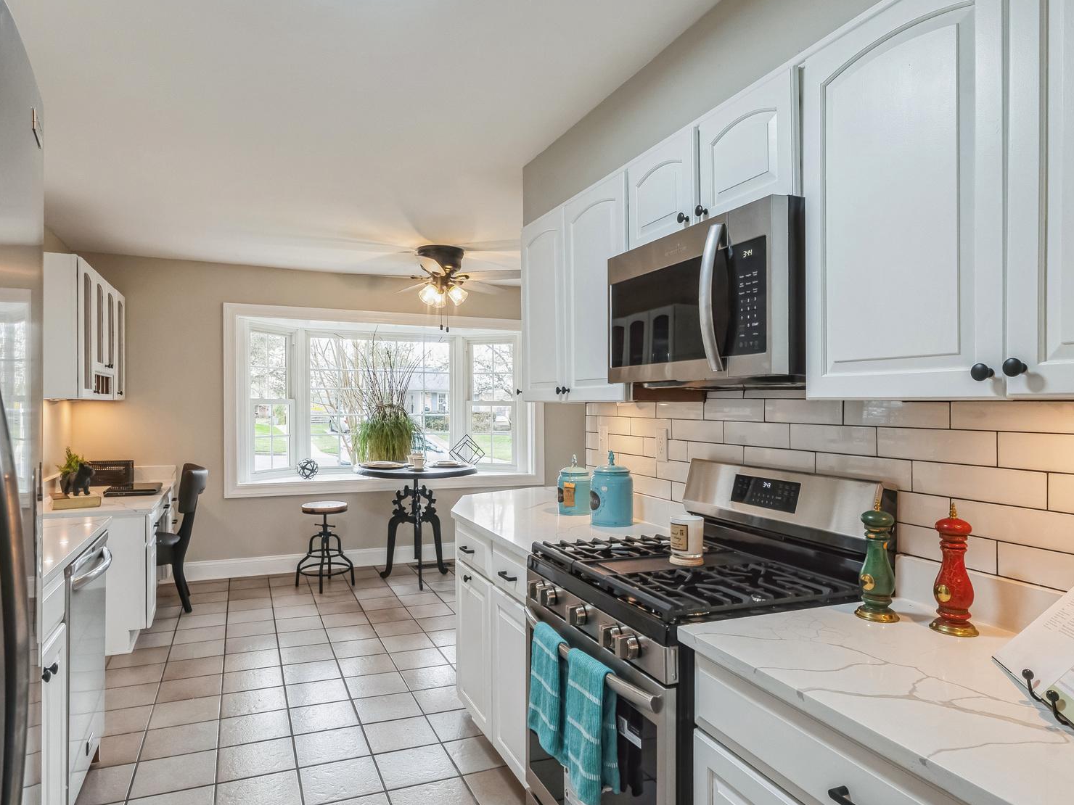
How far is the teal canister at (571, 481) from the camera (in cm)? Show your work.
Opposite edges: (574, 454), (575, 515)
Actual size ≈ 25.8 cm
Size in pixels = √((575 - 574)² + (515 - 454)²) = 61 px
Focal length ≈ 660 px
Depth = focal length × actual size / size in pixels = 660 × 25.8 / 61 = 279.1 cm
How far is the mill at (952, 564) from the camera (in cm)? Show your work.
Opposite edges: (952, 502), (961, 637)
Actual size ≈ 28.9 cm
Size in pixels = √((961 - 952)² + (637 - 502)²) = 135 px
Depth = focal length × actual size / size in pixels = 660 × 28.9 / 135 = 141.3 cm
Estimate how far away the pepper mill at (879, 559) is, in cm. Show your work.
Opposite edges: (874, 510), (877, 622)
Actual size ≈ 24.4 cm
Size in pixels = √((877 - 874)² + (622 - 510)²) = 112 px
Depth = focal length × actual size / size in pixels = 660 × 24.4 / 112 = 143.8 cm
